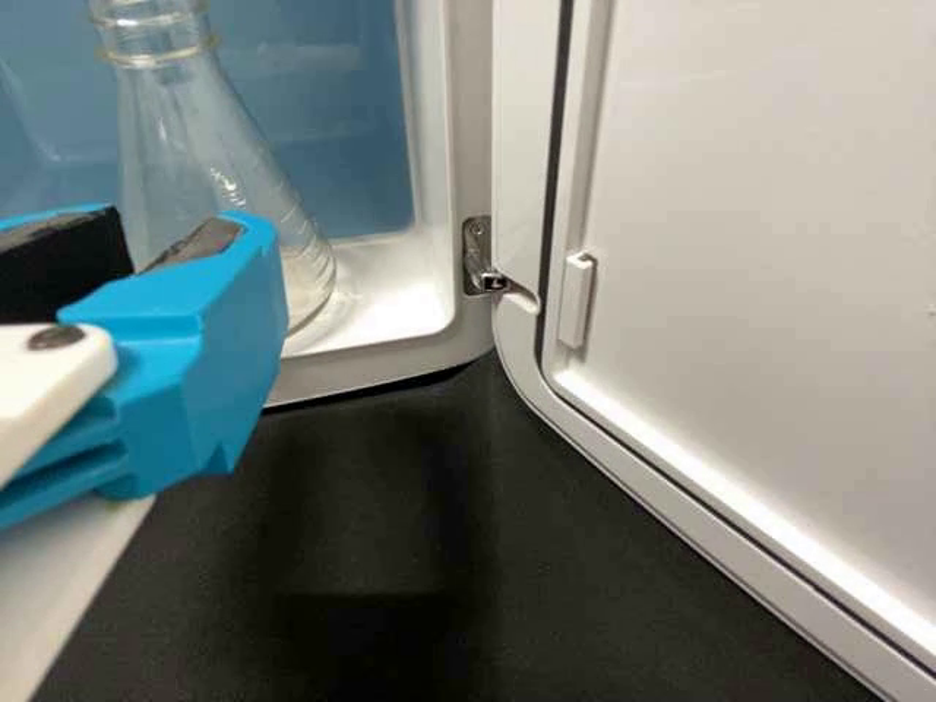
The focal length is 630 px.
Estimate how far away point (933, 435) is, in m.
0.137
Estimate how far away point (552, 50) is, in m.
0.169
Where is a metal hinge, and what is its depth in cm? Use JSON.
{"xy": [483, 281], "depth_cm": 23.3}
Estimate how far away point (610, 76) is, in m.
0.164
